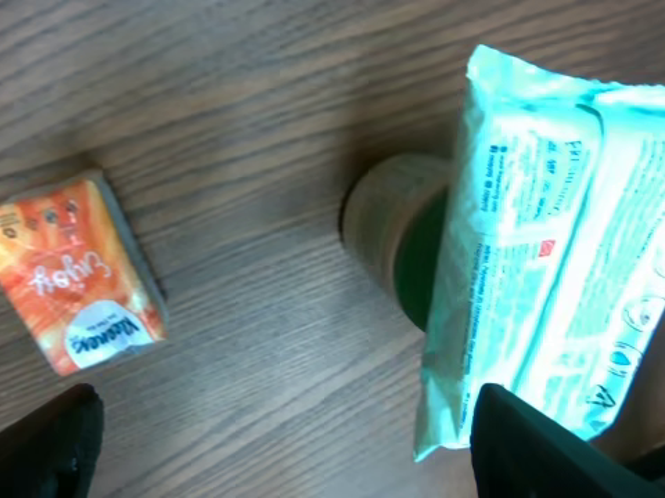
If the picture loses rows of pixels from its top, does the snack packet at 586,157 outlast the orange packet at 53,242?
no
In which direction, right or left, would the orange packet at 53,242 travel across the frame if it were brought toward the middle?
right
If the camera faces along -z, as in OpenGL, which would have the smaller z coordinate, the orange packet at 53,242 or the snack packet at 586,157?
the orange packet
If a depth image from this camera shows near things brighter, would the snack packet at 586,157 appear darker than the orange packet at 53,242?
no
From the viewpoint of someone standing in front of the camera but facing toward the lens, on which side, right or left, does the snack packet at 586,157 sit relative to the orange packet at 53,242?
left
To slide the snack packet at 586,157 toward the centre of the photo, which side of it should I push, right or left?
right
